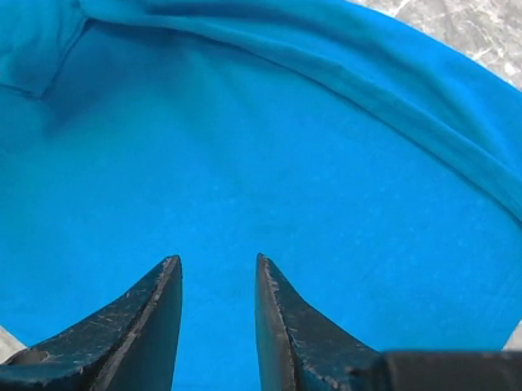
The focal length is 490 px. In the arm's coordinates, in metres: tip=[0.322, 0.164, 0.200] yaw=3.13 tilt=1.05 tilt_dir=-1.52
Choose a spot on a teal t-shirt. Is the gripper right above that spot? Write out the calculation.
Teal t-shirt: pixel (197, 106)
Where the gripper would land: (259, 283)
Offset right in the image ≈ -0.043 m
Offset up in the image ≈ 0.128 m
Image right, in the arm's axes = (cos(yaw), sin(yaw)) = (cos(3.13), sin(3.13)) = (-1.000, 0.012)
Image up, in the arm's axes = (-sin(yaw), cos(yaw)) = (-0.012, -1.000)
Move = offset right × image right + offset up × image up = -0.043 × (-1.000, 0.012) + 0.128 × (-0.012, -1.000) = (0.041, -0.129) m
Target = tip + move = (0.322, 0.164) + (0.041, -0.129) = (0.363, 0.035) m
Distance to move = √(0.041² + (-0.129)²) = 0.135 m
Lined up (within 0.02 m)? 0.135 ≥ 0.02, so no
